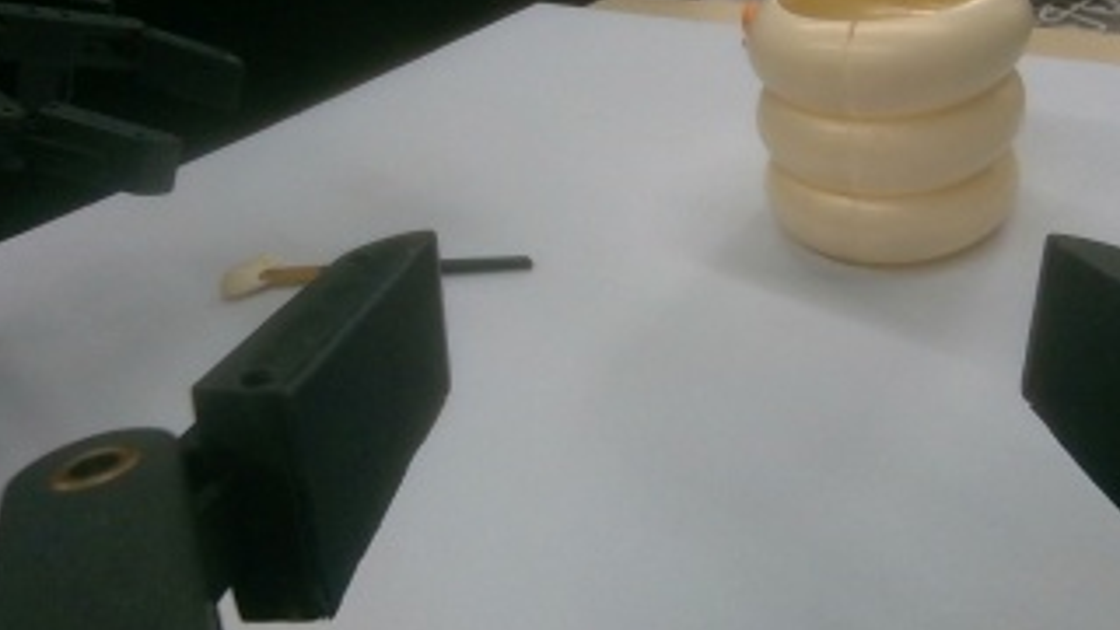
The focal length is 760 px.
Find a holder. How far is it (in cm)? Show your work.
Pixel: (894, 110)
Endpoints: (757, 108), (1023, 108)
Size in the image = 1023 - 757 = 266 px
True size ≈ 9.7 cm
Depth = focal length * true size / size in the image = 760 * 9.7 / 266 = 27.7 cm
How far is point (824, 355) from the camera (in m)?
0.268
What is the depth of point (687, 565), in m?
0.210
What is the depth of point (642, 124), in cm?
45.4
